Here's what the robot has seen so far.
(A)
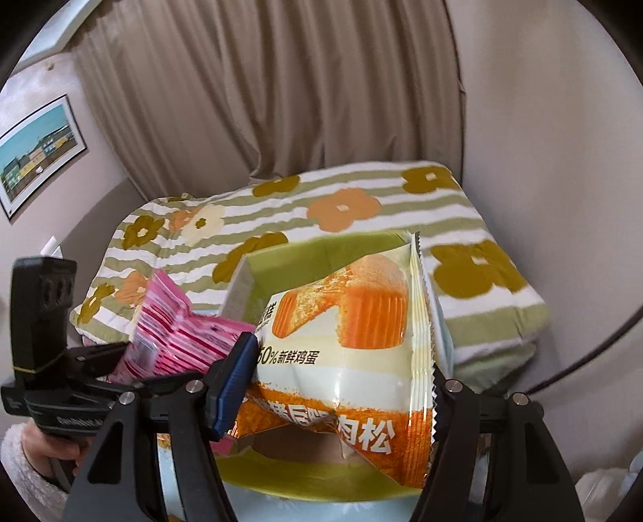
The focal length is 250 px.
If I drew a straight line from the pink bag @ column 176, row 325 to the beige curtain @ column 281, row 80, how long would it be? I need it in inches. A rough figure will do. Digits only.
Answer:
50
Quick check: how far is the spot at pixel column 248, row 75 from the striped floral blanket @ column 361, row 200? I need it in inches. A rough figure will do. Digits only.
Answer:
34
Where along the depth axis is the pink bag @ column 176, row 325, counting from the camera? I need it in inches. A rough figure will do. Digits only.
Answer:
5
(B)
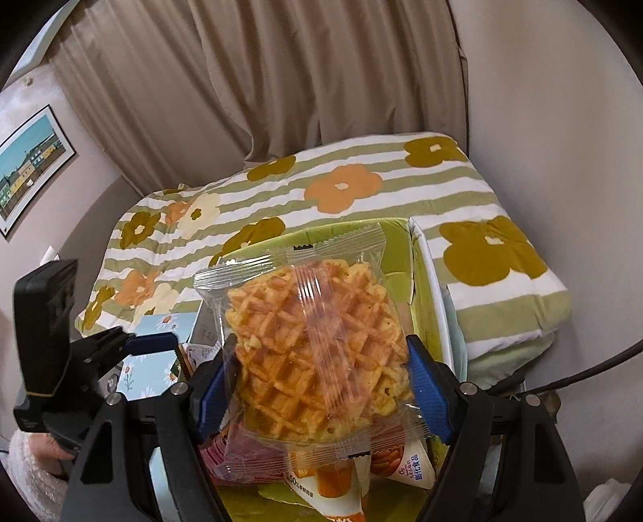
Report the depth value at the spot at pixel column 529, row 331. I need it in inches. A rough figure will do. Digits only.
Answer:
13
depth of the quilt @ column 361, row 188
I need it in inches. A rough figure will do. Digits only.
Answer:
32
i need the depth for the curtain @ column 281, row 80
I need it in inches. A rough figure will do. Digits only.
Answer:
35
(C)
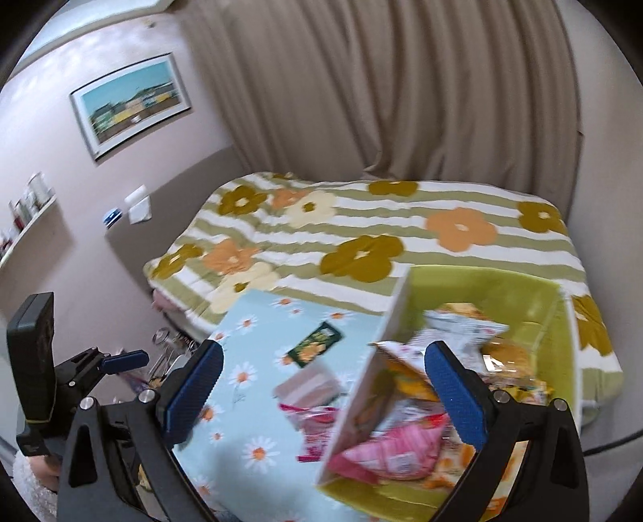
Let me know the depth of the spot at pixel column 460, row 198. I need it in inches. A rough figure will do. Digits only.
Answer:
37
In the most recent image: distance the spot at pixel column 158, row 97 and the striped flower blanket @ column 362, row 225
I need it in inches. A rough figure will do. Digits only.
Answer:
59
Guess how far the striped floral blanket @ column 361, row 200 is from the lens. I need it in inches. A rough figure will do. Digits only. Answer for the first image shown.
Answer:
37
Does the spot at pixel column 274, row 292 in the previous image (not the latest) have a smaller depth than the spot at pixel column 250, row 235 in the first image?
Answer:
yes
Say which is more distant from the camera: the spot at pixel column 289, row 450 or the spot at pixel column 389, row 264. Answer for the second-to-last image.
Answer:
spot at pixel column 389, row 264
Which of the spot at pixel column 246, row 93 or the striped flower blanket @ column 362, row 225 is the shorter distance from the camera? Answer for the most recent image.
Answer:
striped flower blanket @ column 362, row 225
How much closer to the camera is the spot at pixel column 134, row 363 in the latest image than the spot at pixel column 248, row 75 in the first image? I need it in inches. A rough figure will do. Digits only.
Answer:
28
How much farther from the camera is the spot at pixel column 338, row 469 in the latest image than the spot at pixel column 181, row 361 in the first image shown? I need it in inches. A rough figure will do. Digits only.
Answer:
2
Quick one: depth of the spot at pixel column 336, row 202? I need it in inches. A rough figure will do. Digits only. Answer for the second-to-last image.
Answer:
32
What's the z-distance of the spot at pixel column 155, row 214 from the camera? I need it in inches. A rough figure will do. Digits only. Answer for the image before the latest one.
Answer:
47
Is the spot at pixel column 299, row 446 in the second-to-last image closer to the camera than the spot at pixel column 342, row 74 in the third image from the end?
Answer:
yes
